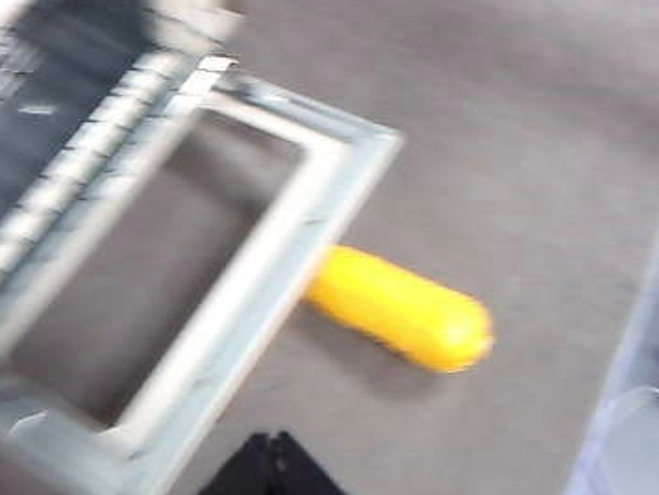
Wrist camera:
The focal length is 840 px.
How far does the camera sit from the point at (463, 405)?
It's about 52.4 cm away.

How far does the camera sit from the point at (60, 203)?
It's about 52.2 cm away.

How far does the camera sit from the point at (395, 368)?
It's about 53.1 cm away.

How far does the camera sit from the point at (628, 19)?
It's about 68.9 cm away.

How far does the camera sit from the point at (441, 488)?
It's about 49.8 cm away.

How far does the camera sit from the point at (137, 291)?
It's about 53.6 cm away.

